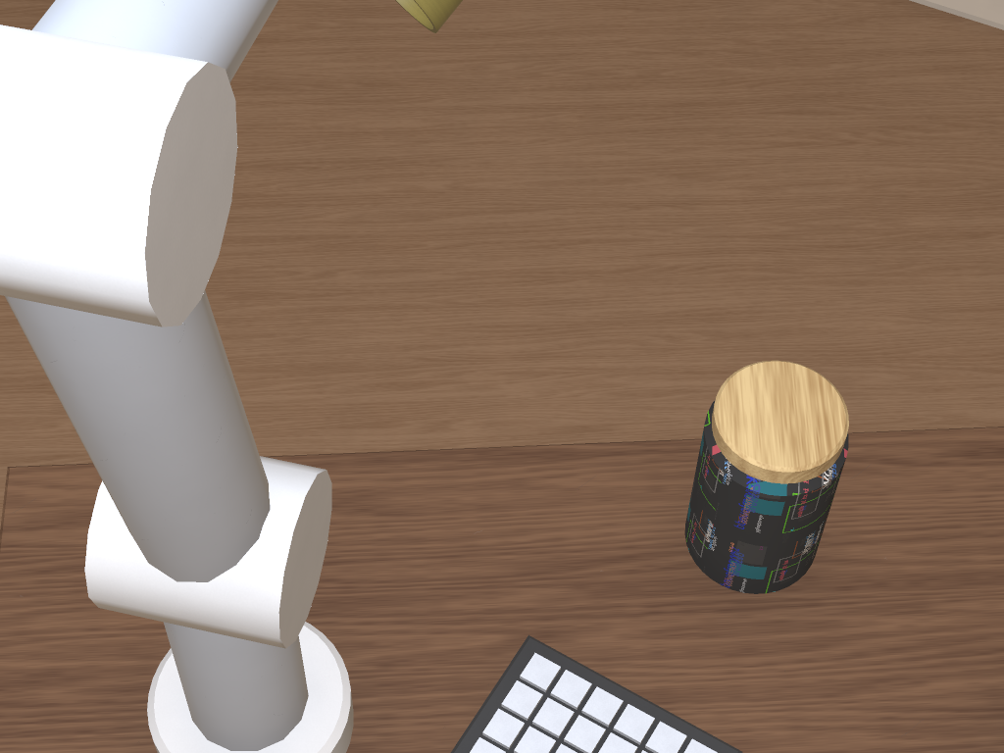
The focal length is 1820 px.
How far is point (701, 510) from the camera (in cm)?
98.3
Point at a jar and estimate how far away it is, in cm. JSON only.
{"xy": [766, 476], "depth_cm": 92.0}
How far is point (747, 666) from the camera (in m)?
0.994
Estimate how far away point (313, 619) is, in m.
1.006
